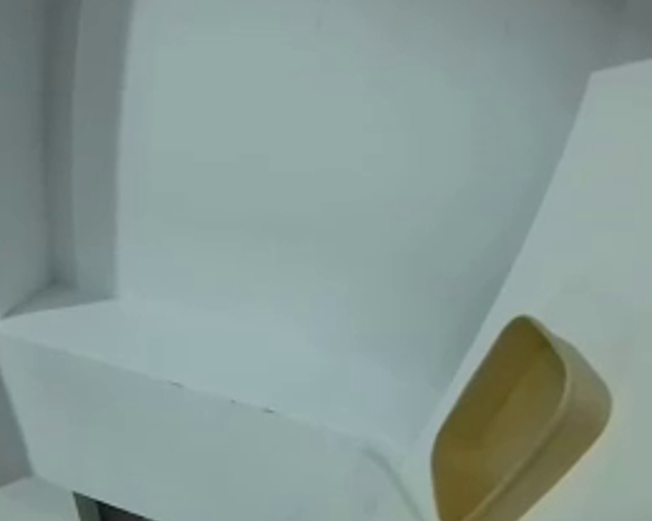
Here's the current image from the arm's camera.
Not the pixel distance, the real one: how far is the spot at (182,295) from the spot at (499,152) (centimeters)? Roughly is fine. Looks like 56 cm.
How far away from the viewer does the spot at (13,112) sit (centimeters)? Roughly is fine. I'd estimate 51 cm.
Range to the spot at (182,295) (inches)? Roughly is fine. The spot at (182,295) sits about 26 in away.
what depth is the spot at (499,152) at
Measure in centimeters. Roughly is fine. Depth: 56 cm.
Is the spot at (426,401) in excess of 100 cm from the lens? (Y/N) N
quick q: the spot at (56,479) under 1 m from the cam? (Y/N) Y
